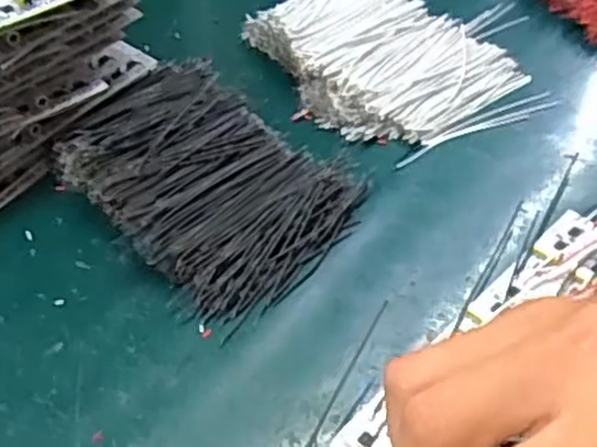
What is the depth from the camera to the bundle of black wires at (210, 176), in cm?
34.6
